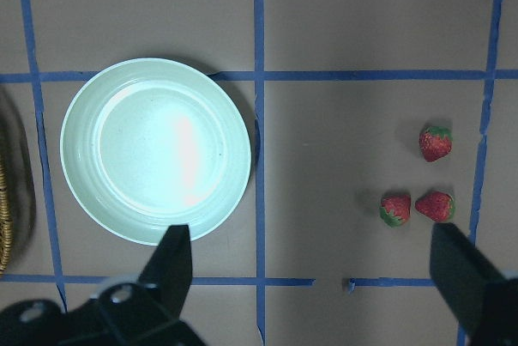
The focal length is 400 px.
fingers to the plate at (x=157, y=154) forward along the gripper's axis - 26.6 cm
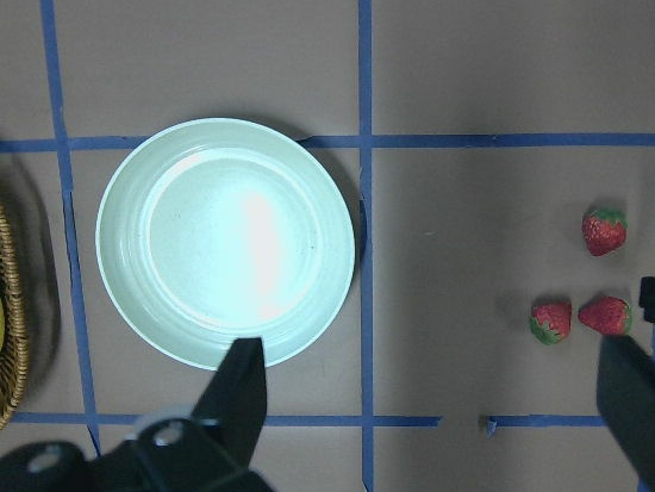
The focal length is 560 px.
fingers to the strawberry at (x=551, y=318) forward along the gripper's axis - 25.4 cm
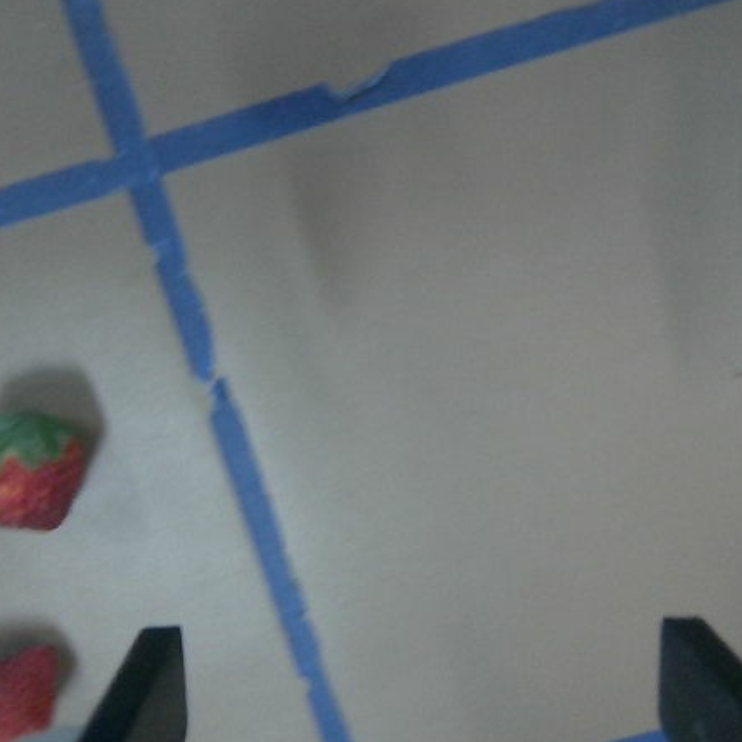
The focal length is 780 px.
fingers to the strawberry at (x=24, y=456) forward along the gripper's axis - 4.6 cm
